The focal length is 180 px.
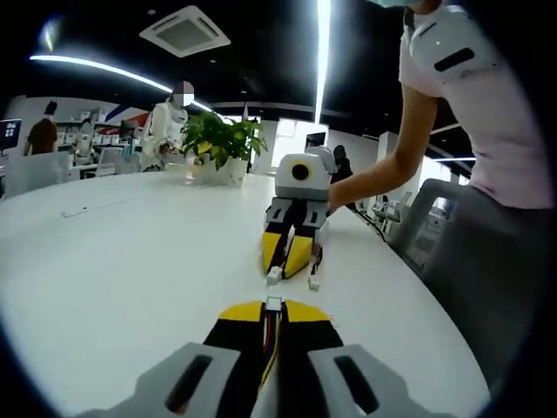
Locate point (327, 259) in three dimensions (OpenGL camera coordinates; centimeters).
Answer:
(6.5, -5.7, -22.7)

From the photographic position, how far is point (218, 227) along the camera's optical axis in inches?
10.93

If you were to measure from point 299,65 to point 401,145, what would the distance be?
336.5 cm

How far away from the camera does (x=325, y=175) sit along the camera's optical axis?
23.4 cm

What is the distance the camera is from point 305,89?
3.382 metres

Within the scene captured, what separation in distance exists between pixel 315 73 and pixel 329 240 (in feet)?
12.084

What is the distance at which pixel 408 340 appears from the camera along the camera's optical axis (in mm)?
92

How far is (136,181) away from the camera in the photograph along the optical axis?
0.575 m

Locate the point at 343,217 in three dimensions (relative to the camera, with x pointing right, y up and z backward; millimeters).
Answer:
(188, -5, -501)

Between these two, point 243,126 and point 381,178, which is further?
point 243,126

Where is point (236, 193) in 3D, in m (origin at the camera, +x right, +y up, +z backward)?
(-0.135, 0.072, -0.594)

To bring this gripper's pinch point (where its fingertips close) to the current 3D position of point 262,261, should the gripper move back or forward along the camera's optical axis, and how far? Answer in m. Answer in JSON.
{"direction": "forward", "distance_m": 0.075}

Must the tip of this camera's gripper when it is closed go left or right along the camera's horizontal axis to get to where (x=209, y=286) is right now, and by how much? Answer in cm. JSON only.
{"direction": "left", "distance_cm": 5.5}

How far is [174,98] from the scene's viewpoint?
1133 millimetres

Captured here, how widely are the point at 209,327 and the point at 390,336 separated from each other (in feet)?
0.444

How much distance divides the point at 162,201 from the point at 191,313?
0.341m

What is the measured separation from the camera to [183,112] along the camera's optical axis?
49.01 inches

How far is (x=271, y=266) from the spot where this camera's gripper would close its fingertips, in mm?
49

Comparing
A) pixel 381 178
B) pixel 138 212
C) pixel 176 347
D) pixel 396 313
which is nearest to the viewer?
pixel 176 347

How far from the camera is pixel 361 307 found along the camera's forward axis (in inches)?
5.43

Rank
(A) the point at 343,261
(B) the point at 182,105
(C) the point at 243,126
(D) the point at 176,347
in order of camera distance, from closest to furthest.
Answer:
1. (D) the point at 176,347
2. (A) the point at 343,261
3. (C) the point at 243,126
4. (B) the point at 182,105

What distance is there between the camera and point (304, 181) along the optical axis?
0.242 m

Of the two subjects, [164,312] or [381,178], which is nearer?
[164,312]

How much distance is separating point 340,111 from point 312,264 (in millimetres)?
5035

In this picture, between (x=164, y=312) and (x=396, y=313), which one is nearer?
(x=164, y=312)

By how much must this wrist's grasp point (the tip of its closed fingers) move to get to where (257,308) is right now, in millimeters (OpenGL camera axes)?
(-9, -4, 27)

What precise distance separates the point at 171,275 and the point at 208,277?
0.035m
